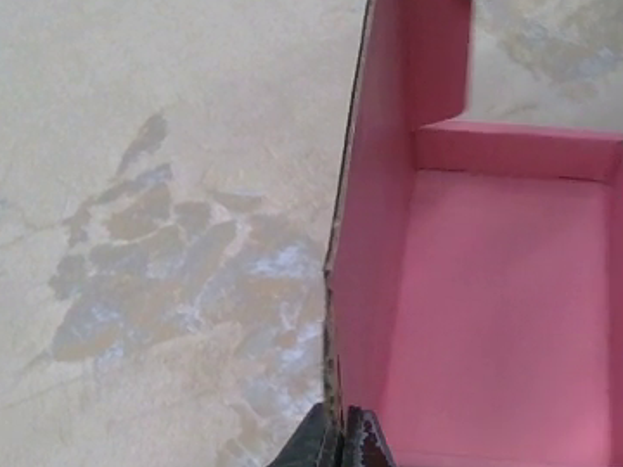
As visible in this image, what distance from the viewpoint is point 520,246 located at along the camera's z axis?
0.243 m

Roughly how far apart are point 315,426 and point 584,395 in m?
0.125

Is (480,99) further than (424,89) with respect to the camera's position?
Yes

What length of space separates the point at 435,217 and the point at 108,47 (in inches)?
7.16

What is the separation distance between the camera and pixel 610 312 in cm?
22.4

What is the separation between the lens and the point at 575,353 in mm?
218

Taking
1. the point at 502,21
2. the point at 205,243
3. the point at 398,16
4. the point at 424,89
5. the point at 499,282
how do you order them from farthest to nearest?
the point at 502,21
the point at 205,243
the point at 499,282
the point at 424,89
the point at 398,16

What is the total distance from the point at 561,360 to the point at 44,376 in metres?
0.183

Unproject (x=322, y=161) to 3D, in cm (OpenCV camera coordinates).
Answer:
(0.5, -2.9, 28.4)

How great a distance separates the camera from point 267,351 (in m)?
0.241

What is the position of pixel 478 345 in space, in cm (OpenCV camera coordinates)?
(5.7, 3.8, 22.5)

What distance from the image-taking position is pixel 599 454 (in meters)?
0.201

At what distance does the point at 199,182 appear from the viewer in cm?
28.6

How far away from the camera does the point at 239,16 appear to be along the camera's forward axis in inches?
13.29

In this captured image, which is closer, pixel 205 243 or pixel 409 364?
pixel 409 364

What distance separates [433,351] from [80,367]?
12.7 cm

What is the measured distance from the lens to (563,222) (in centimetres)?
24.6

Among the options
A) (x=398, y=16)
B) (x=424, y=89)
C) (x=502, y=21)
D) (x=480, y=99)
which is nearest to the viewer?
(x=398, y=16)

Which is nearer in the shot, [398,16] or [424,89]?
[398,16]

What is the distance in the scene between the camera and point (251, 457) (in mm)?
221

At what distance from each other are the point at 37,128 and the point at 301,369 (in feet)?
0.552

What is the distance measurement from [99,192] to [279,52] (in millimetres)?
102

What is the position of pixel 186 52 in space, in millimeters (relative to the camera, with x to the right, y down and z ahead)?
(-57, -82, 329)
